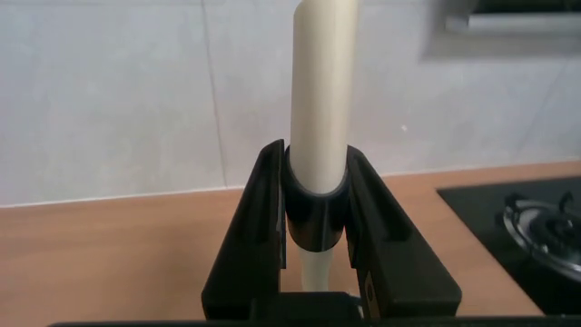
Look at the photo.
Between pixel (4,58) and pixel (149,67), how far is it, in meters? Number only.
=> 0.232
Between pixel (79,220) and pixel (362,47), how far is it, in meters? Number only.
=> 0.677
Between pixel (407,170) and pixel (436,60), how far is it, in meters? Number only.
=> 0.305
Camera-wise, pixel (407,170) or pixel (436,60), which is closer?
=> pixel (436,60)
